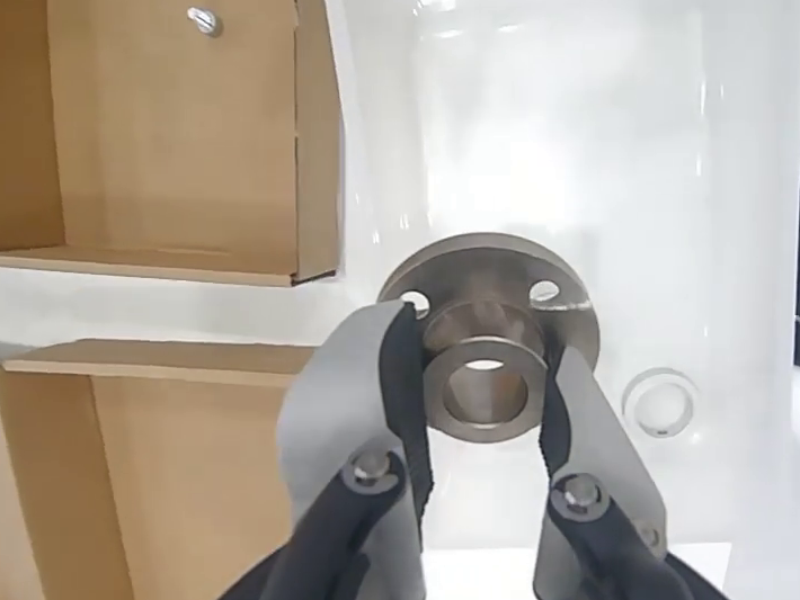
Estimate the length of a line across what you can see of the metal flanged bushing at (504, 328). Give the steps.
Actual size ≈ 4.5 cm
Opposite edges: (423, 360), (587, 296)
Size in pixels = √((587 - 423)² + (360 - 296)²) = 176 px
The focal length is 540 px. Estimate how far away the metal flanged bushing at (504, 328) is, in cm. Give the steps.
Depth = focal length · actual size / size in pixels = 540 · 4.5 / 176 = 13.8 cm
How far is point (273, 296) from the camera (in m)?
0.367
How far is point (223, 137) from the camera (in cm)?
34.1
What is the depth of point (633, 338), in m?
0.348
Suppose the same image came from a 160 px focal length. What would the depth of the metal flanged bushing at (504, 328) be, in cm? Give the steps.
Depth = focal length · actual size / size in pixels = 160 · 4.5 / 176 = 4.1 cm
